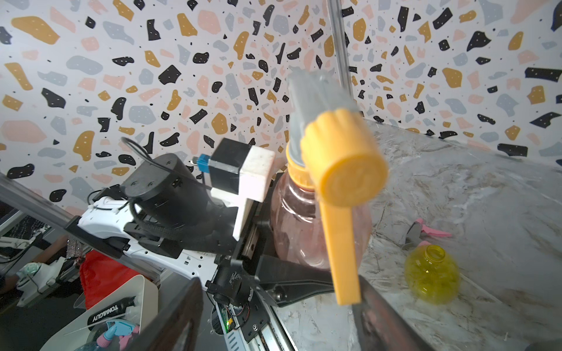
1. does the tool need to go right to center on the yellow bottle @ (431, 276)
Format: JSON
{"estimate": true}
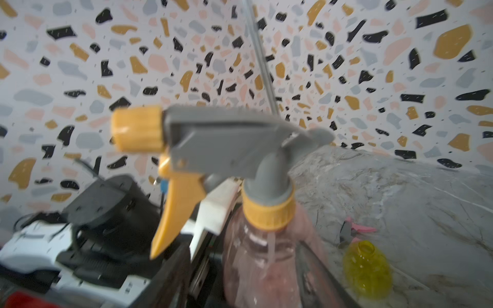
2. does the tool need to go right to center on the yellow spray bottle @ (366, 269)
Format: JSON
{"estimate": true}
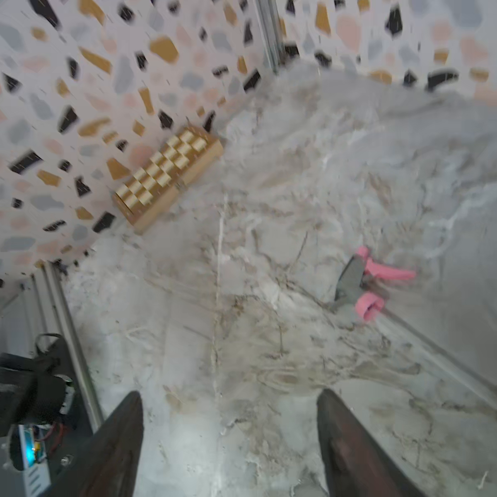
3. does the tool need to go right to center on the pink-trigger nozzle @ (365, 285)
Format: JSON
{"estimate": true}
